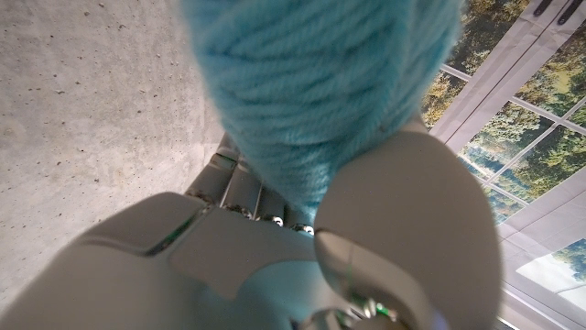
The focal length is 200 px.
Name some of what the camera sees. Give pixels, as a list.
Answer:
- yarn (315, 82)

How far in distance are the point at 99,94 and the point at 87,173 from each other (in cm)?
18.1

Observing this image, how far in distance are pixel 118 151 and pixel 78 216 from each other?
0.580ft

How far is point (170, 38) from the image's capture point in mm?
519

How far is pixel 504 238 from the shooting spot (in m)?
0.660

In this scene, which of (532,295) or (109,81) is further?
(532,295)

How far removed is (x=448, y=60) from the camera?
0.518 metres

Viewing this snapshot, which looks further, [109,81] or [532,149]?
[532,149]

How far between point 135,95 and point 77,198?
268 millimetres

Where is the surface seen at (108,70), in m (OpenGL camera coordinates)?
(-0.398, 0.199, -0.431)

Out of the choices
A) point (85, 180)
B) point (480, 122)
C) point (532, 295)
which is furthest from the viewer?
point (532, 295)

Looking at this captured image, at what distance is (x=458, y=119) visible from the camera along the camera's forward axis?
0.568 metres

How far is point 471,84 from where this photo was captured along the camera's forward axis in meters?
0.521

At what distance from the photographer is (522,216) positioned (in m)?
0.609

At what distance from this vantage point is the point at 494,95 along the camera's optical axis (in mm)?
511

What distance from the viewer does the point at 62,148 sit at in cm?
42.1

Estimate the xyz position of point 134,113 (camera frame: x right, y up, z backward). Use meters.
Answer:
(-0.416, 0.139, -0.522)

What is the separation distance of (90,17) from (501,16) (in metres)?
0.832
